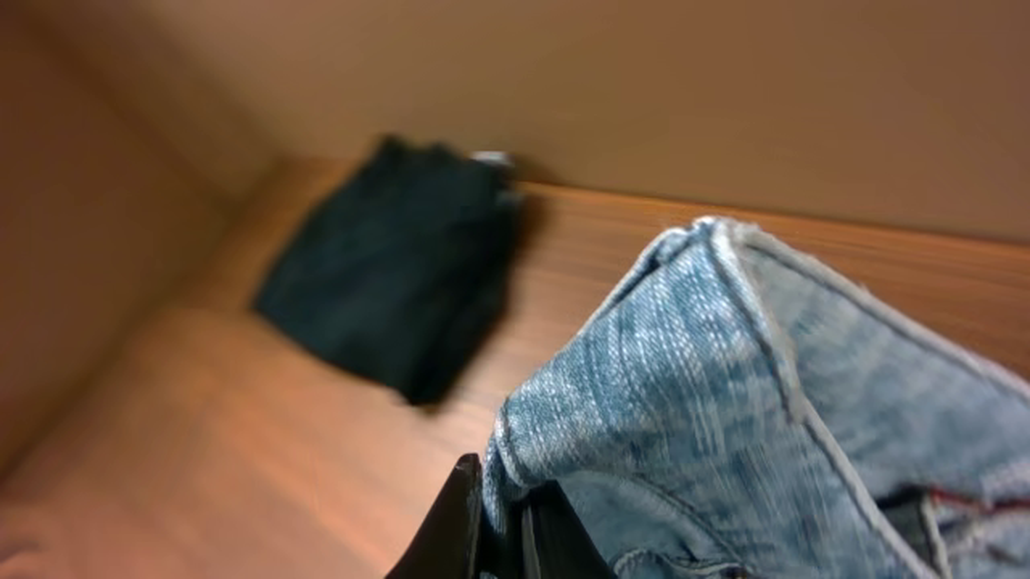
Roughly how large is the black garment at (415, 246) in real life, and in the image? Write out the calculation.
Actual size ≈ 22.9 cm
Edges: (336, 363), (474, 161)
Size in pixels = √((474 - 336)² + (363 - 161)²) = 245 px
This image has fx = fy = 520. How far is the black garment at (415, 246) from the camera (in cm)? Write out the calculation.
Depth = focal length × actual size / size in pixels = 520 × 22.9 / 245 = 48.6 cm
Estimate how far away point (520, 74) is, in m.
0.424
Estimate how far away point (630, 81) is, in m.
0.376
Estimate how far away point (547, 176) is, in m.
0.537
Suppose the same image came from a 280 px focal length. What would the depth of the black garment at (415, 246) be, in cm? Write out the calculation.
Depth = focal length × actual size / size in pixels = 280 × 22.9 / 245 = 26.2 cm
